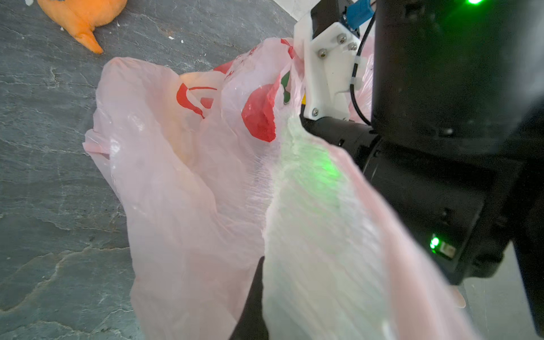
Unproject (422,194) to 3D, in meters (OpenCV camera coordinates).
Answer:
(0.066, 0.014, 0.083)

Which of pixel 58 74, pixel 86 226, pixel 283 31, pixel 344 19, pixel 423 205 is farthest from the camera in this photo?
pixel 283 31

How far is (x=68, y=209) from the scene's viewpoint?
0.163m

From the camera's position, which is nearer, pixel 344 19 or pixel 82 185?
pixel 344 19

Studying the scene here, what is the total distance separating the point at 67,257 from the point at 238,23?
1.268ft

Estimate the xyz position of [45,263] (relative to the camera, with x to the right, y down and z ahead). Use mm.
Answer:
(-175, 74, 147)

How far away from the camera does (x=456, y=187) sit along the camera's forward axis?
7.6 centimetres

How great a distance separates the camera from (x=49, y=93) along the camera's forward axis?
7.09 inches

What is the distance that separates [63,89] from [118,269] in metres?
0.171

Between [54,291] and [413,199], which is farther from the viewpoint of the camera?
[54,291]

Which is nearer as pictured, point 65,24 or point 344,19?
point 344,19

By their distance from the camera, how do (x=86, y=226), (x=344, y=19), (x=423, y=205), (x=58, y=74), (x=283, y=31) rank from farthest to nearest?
1. (x=283, y=31)
2. (x=58, y=74)
3. (x=86, y=226)
4. (x=344, y=19)
5. (x=423, y=205)

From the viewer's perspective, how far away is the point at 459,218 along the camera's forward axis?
74 millimetres

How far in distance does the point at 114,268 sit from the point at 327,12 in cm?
26.3

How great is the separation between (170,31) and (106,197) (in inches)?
8.94

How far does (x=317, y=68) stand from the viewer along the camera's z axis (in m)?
0.151

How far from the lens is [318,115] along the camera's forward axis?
0.146m

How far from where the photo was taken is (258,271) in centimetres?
7.3

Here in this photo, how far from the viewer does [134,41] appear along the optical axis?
0.240 m

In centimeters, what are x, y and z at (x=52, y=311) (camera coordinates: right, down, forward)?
(-16.3, 10.5, 14.2)

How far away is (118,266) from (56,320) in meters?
0.043

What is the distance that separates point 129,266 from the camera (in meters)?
0.172

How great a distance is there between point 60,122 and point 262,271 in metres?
0.232
